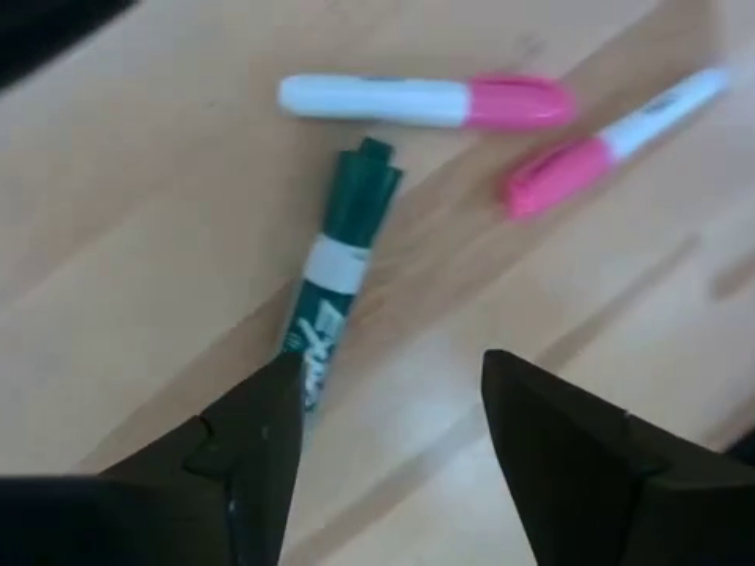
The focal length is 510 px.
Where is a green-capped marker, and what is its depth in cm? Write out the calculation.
Location: (335, 291)
Opposite edges: (306, 263), (360, 283)
Span in pixels = sqrt((360 - 306)**2 + (283 - 263)**2) = 58 px
Real span ~ 1.6 cm
Depth = focal length * real span / span in pixels = 510 * 1.6 / 58 = 14.1 cm
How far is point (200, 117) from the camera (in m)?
0.126
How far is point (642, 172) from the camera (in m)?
0.179
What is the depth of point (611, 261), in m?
0.191
